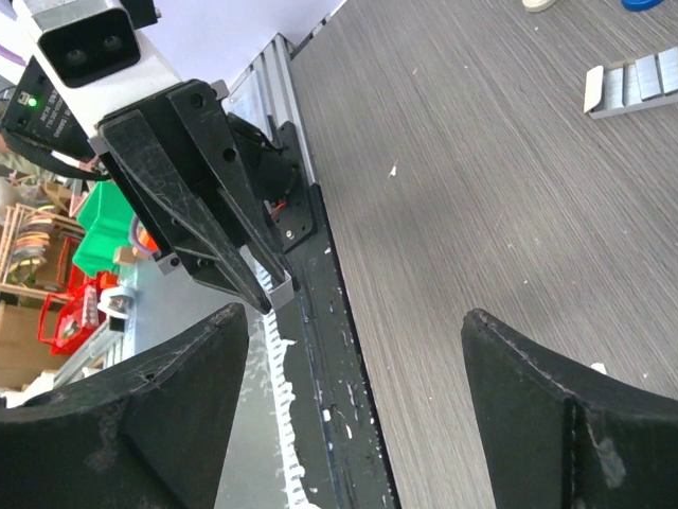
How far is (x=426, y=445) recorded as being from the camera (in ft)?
1.219

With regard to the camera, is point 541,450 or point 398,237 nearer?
point 541,450

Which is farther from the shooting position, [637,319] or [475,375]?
[637,319]

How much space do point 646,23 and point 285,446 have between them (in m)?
0.500

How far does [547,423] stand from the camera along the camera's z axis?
0.080 metres

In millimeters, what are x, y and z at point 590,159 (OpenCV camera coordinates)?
(195, -73, 343)

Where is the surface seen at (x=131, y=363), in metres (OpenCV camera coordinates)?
(-0.043, 0.023, 0.097)

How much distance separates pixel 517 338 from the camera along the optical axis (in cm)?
10.7

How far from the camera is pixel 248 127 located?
0.547m

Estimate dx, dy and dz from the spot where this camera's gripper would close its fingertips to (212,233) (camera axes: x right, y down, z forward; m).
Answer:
(-0.069, -0.030, 0.088)

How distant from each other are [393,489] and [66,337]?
3.000 meters

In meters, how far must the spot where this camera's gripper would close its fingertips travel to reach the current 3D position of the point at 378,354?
0.296

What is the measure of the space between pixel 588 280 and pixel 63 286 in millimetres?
3424

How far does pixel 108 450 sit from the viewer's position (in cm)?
6.9

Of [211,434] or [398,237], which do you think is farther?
[398,237]

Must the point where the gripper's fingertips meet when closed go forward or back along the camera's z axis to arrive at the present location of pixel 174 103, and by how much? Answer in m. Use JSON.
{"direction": "forward", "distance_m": 0.091}

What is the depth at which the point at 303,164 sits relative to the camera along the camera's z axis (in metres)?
0.603

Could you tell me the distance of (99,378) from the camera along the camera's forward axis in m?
0.090

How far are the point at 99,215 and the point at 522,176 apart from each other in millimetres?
770

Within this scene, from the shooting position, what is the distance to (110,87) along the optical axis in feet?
0.799

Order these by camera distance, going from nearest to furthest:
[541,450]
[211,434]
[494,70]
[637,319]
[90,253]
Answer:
[541,450] < [211,434] < [637,319] < [494,70] < [90,253]

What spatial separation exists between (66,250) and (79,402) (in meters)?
3.570

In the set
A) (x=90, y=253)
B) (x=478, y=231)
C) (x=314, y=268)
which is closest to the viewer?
(x=478, y=231)

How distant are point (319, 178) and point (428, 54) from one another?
19.2cm

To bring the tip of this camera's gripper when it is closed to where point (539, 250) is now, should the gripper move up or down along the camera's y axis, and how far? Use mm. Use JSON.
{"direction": "up", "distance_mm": 23}

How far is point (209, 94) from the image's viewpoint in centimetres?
24.7

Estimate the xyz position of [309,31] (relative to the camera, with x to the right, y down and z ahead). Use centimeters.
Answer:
(-4.8, -37.5, 77.5)
